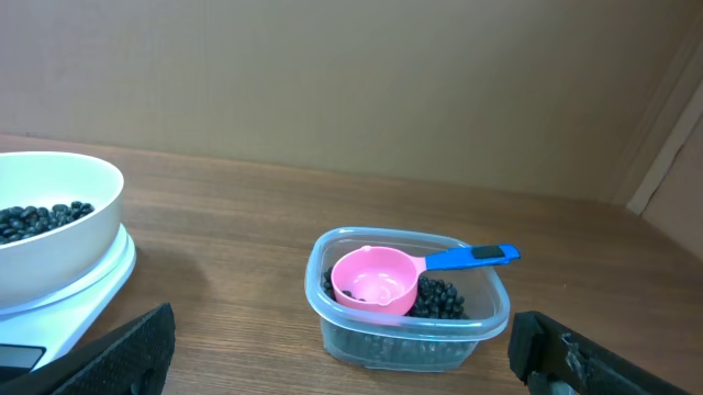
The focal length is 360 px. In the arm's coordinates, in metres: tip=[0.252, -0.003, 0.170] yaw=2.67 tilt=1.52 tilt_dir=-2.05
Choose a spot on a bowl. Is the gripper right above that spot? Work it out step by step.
Bowl: at (55, 241)
Going straight down, the gripper lands: below the picture
Offset right in the picture ≈ -0.192 m
Offset up in the picture ≈ 0.131 m
Picture right, in the arm's axes = (cos(yaw), sin(yaw)) = (cos(2.67), sin(2.67)) = (-0.891, 0.454)
Picture up, in the arm's axes = (-sin(yaw), cos(yaw)) = (-0.454, -0.891)
Move = offset right × picture right + offset up × picture up = -0.192 × (-0.891, 0.454) + 0.131 × (-0.454, -0.891) = (0.112, -0.204) m
Target = tip + move = (0.252, -0.003) + (0.112, -0.204) = (0.364, -0.207) m
Length of the move = √(0.112² + (-0.204)²) = 0.233 m
Lined up (within 0.02 m)? 0.233 ≥ 0.02, so no
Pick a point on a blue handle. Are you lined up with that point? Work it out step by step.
Blue handle: at (470, 258)
Going straight down, the gripper lands: below the picture
Offset right in the picture ≈ 0.116 m
Offset up in the picture ≈ 0.176 m
Picture right, in the arm's axes = (cos(yaw), sin(yaw)) = (cos(2.67), sin(2.67)) = (-0.891, 0.454)
Picture up, in the arm's axes = (-sin(yaw), cos(yaw)) = (-0.454, -0.891)
Move = offset right × picture right + offset up × picture up = 0.116 × (-0.891, 0.454) + 0.176 × (-0.454, -0.891) = (-0.183, -0.104) m
Target = tip + move = (0.252, -0.003) + (-0.183, -0.104) = (0.069, -0.107) m
Length of the move = √((-0.183)² + (-0.104)²) = 0.210 m
Lined up (within 0.02 m)? 0.210 ≥ 0.02, so no
